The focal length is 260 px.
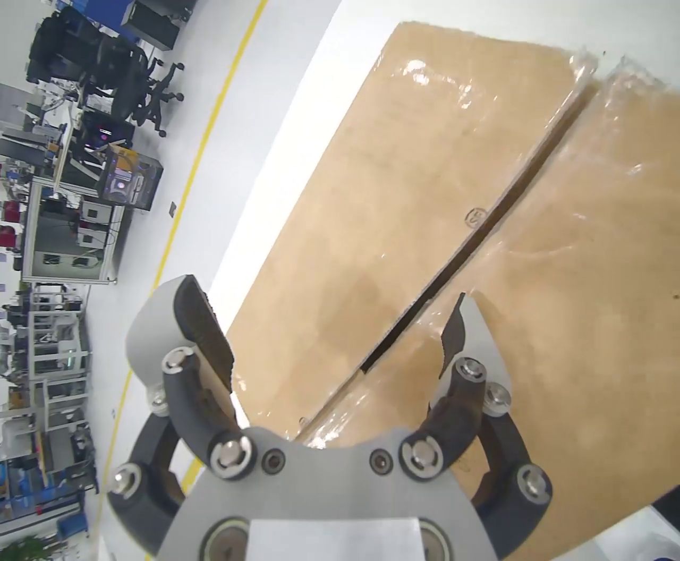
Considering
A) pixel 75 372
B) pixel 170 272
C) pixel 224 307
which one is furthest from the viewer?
pixel 75 372

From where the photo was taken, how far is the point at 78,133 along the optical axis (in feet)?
7.042

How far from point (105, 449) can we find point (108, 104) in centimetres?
452.3

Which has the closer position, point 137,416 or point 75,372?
point 137,416

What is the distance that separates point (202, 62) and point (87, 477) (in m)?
5.774

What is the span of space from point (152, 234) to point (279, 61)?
6.305 feet

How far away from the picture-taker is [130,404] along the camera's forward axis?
8.598ft

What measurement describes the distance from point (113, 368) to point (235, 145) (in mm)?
3151

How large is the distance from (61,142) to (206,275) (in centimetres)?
212.7

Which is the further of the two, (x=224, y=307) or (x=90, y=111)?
(x=90, y=111)

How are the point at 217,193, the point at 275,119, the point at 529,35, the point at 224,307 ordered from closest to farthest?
the point at 529,35 → the point at 224,307 → the point at 275,119 → the point at 217,193

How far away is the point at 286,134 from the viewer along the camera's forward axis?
444 mm

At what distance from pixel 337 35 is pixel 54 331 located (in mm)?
5748

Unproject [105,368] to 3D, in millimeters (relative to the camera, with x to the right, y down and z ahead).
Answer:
(-3030, 1138, 3226)

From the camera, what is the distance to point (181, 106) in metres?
2.201

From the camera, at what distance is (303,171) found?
417 mm

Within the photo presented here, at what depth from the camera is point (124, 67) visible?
6.783ft

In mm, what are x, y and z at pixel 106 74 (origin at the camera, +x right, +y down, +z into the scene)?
(-2055, -1910, 2078)

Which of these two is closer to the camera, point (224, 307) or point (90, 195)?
point (224, 307)

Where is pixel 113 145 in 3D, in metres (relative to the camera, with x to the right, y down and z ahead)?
(-1.931, -1.220, 2.114)

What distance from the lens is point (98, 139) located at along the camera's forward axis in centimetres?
288.6

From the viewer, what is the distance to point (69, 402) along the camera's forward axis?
373.1 centimetres

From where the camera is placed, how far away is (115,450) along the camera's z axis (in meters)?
2.944
